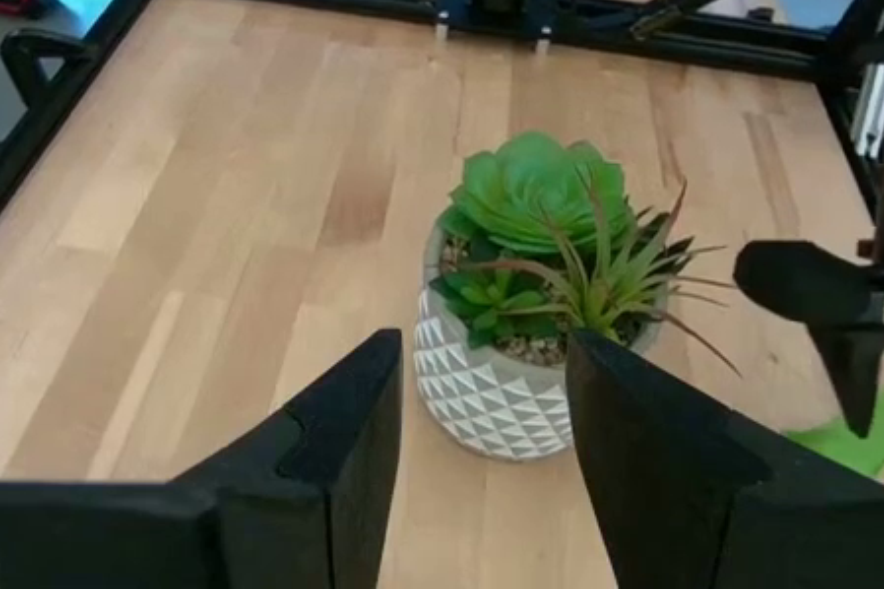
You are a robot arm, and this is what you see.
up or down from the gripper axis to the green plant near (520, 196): Down
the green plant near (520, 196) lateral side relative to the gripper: Right
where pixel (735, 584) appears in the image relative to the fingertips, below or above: Below
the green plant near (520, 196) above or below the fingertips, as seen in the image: Above
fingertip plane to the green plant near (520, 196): 8.6 inches
